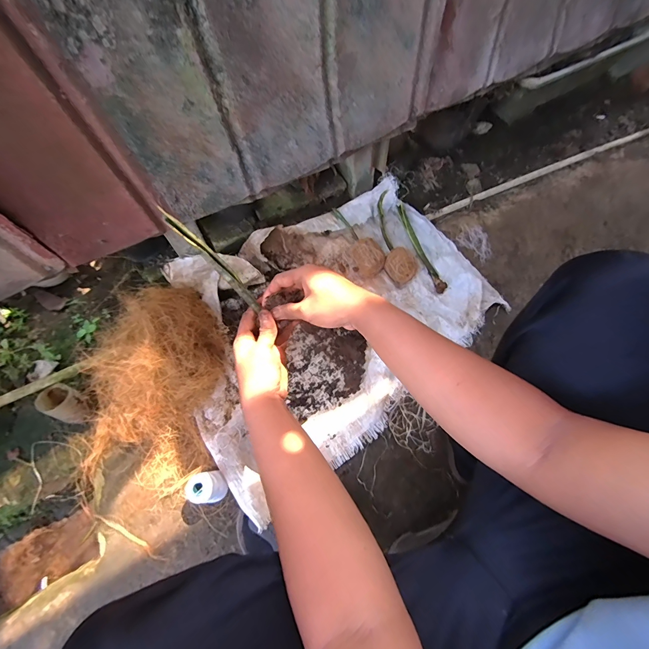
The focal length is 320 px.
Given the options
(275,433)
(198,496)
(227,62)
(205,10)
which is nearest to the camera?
(275,433)

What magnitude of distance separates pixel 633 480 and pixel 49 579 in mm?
1067

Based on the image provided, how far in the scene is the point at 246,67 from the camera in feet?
1.64

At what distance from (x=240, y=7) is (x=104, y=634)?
0.71 metres

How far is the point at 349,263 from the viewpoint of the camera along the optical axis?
0.89 metres

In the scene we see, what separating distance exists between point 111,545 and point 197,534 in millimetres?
166

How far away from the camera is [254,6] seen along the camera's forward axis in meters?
0.45

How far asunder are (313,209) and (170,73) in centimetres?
53.4

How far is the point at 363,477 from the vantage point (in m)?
0.68

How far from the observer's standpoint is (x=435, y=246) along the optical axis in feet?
2.94

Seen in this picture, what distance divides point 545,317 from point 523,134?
37.66 inches

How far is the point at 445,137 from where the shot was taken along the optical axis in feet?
3.23

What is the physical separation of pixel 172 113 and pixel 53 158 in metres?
0.18

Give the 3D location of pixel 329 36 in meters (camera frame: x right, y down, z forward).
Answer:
(0.008, -0.472, 0.525)

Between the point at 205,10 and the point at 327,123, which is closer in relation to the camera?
the point at 205,10

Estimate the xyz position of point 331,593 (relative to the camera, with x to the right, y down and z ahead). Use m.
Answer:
(0.006, 0.240, 0.286)

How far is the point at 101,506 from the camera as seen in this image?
0.66 meters

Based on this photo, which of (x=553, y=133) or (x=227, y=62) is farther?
(x=553, y=133)

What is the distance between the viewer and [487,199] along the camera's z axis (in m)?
0.97

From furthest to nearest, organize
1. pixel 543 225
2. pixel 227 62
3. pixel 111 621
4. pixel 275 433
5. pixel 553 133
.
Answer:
pixel 553 133
pixel 543 225
pixel 227 62
pixel 275 433
pixel 111 621

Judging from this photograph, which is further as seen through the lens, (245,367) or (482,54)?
(482,54)

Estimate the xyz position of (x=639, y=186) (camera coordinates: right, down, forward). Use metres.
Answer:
(0.931, -0.407, 0.947)

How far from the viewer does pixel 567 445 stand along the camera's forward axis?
29.3 centimetres
